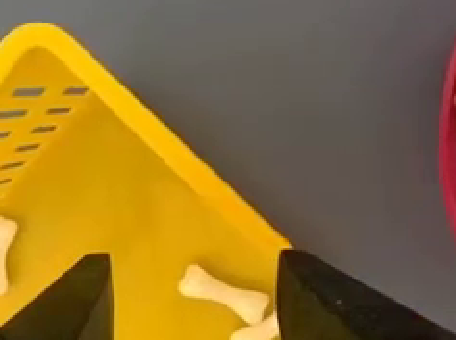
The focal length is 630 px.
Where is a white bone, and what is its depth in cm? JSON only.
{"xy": [201, 287], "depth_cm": 17.8}
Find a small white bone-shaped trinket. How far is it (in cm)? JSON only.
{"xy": [253, 339], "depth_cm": 17.7}
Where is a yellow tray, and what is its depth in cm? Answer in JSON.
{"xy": [47, 152], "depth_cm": 18.2}
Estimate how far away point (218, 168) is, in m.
0.174
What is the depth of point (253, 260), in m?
0.175
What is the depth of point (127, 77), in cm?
17.4
